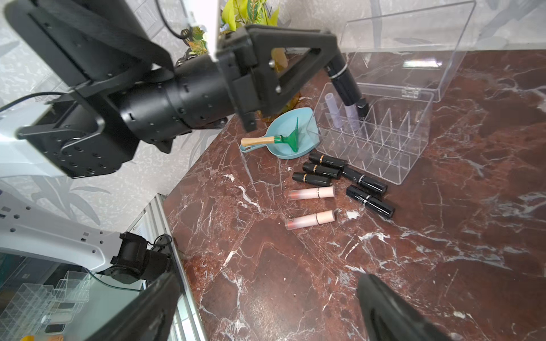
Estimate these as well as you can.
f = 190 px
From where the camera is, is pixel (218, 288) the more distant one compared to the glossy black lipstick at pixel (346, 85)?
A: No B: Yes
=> B
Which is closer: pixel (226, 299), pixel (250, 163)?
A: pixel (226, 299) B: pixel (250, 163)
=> A
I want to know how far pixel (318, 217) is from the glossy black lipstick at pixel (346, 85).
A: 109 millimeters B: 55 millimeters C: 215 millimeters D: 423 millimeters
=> C
